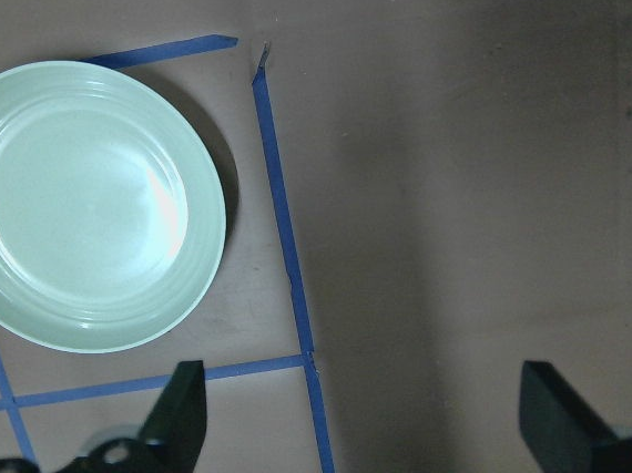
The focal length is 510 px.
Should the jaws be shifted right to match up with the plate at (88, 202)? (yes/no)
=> No.
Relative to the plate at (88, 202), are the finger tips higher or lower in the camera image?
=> The finger tips are lower in the camera image.
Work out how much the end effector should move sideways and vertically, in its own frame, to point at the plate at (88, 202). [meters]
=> The gripper should go 0.168 m to the left and 0.040 m up.
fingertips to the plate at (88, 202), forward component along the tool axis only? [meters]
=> Estimated 0.203 m.
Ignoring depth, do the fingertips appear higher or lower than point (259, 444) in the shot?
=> In the shot, the fingertips appear higher than point (259, 444).
